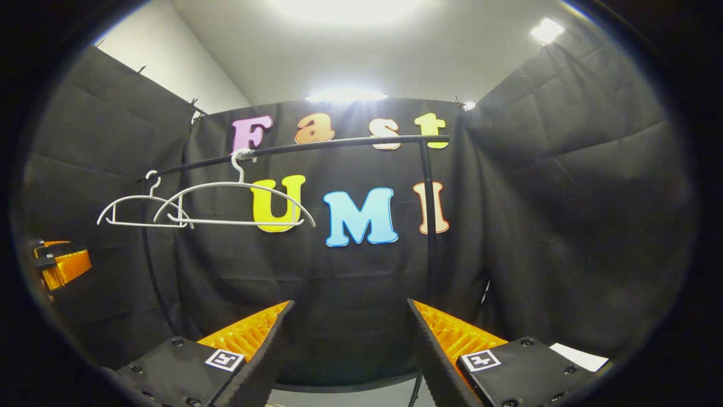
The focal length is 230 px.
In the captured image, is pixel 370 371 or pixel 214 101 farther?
pixel 214 101

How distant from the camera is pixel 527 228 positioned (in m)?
0.695

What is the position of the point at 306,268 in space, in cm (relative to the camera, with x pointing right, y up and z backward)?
(-25.7, -34.4, -97.1)

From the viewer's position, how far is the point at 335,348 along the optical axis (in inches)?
34.19

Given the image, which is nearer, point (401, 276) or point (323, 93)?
point (401, 276)

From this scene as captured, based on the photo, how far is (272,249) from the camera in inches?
38.19

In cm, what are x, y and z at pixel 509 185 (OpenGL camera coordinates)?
(66.1, 9.6, -83.0)

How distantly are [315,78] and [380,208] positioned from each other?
2487mm

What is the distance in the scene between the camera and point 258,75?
2.273m

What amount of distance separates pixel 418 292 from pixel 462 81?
119.74 inches

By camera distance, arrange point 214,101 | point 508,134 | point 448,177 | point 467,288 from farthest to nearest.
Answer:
1. point 214,101
2. point 448,177
3. point 467,288
4. point 508,134

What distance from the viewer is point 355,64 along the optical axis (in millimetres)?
2271

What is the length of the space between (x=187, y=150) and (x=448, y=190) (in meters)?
1.601

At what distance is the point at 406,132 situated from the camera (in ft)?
3.977

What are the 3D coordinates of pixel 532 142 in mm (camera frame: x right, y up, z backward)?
(661, 273, -644)

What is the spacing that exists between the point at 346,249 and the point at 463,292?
0.633 meters

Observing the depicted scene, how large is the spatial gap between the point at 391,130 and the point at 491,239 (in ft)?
2.799

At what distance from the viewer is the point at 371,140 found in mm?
446

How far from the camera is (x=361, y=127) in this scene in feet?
3.969

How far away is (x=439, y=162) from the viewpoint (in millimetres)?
1164

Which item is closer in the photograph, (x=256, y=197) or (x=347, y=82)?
(x=256, y=197)

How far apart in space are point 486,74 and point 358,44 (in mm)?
1744

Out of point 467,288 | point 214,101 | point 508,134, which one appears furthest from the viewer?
point 214,101
